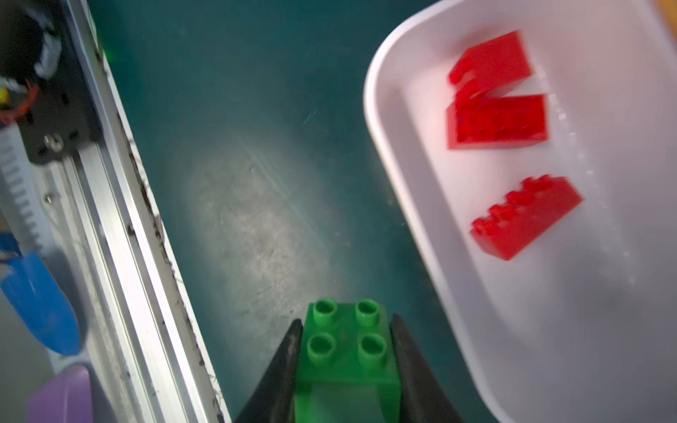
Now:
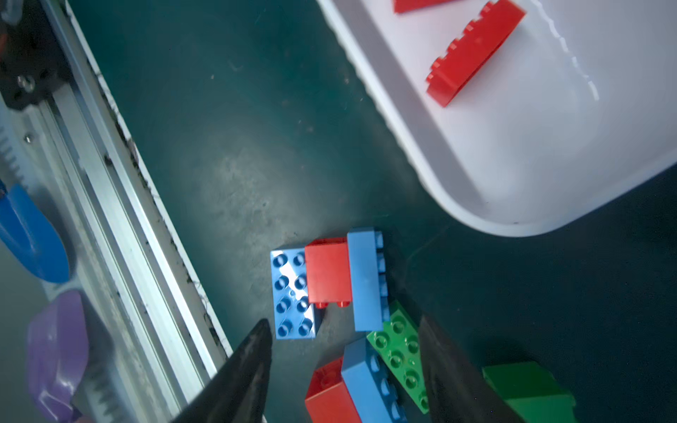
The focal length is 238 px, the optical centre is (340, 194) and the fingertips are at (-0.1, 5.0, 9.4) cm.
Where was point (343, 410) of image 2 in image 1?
out of view
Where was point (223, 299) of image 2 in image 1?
[236, 392]
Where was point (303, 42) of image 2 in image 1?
[348, 154]
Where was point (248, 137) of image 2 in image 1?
[281, 238]
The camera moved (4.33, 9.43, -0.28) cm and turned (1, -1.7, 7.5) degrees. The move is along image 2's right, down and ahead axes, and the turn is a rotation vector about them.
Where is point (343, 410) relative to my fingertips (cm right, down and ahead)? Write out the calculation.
Match in image 1: out of view, so can't triangulate
Depth: about 16.4 cm
Right of the camera: about 0.2 cm
Down from the camera: about 14.0 cm
From the fingertips = (right, down, depth) - fingertips = (0.2, 14.0, 16.4) - (-0.1, 5.0, 9.4) = (0.3, 9.0, 7.0) cm
Between the fingers? no
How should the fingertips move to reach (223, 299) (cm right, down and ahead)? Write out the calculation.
Match in image 1: (236, 392)
Lens distortion: small
Corrected for the turn = (236, 392) rotated by (-1, 1.7, -7.5) degrees = (270, 408)
Disparity in y = 408 - 299 = 109 px
Pixels from centre = 408 - 194 = 214 px
Depth = (focal length * move down - pixels from centre * move ahead) / disparity = (238 * 9.43 - 214 * (-0.28)) / 109 = (2244.34 - (-59.92)) / 109 = 2304.26 / 109 = 21.1 cm
Right of the camera: about -10.4 cm
Down from the camera: about 8.8 cm
From the fingertips = (right, down, depth) - fingertips = (-10.4, 8.8, 21.1) - (-0.1, 5.0, 9.4) = (-10.3, 3.8, 11.7) cm
Between the fingers? no
